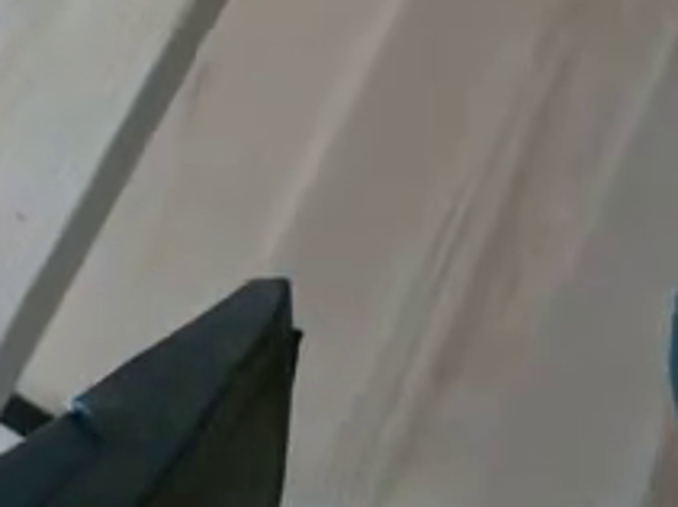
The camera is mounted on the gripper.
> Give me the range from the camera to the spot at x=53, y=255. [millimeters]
It's roughly 202 mm from the lens.
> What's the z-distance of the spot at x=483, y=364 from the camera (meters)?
I'd estimate 0.324 m.
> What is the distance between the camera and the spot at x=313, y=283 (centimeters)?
Estimated at 34.3 cm.
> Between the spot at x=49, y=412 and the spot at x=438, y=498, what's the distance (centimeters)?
Just about 13.2 cm.
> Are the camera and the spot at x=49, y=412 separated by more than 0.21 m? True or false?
true
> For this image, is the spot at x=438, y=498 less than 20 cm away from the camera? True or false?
false
